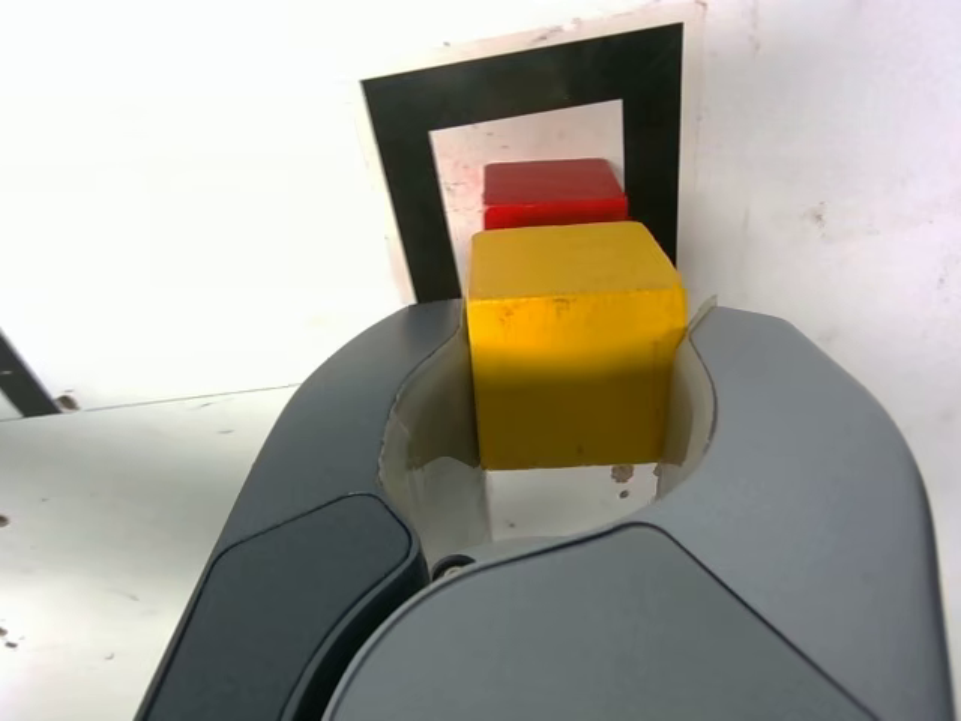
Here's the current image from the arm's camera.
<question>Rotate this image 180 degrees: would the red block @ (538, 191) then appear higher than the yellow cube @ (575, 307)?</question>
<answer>No</answer>
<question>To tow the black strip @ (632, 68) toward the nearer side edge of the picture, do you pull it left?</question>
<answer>No</answer>
